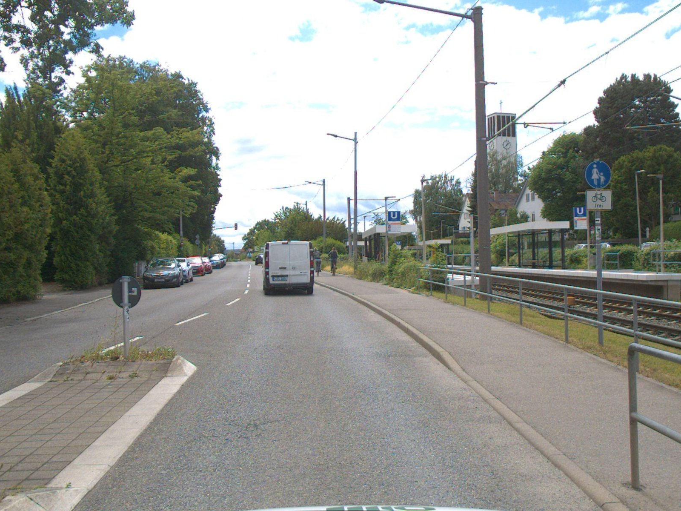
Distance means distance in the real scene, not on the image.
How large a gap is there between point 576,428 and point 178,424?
346cm

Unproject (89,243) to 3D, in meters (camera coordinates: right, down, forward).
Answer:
(-11.75, -0.54, 32.25)

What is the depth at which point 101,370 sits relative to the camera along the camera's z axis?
8.52 meters

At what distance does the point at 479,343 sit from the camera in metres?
10.7

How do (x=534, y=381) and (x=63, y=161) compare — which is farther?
(x=63, y=161)

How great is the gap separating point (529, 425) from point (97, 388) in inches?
188

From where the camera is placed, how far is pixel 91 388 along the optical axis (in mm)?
7777

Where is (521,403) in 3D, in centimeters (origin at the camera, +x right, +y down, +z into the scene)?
(181, 141, 686)

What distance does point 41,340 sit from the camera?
1360cm

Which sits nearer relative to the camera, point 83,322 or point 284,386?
point 284,386

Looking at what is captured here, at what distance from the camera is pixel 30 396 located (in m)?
7.49

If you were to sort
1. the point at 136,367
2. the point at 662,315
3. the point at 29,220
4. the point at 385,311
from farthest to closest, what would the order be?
1. the point at 29,220
2. the point at 662,315
3. the point at 385,311
4. the point at 136,367

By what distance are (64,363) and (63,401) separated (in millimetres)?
2827

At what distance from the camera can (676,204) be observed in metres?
54.3

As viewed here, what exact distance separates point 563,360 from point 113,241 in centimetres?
3059

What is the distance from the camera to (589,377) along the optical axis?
8.09 meters

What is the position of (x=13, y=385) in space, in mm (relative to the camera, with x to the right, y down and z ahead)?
(-3928, 1491, 8296)

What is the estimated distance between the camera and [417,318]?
14491 mm

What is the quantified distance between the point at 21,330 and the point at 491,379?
12.4 m

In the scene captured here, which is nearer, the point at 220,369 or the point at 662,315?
the point at 220,369

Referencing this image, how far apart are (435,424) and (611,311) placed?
1871cm

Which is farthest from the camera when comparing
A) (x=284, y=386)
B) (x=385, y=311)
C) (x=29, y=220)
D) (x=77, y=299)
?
(x=77, y=299)

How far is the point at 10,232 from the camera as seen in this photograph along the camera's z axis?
21.4 m
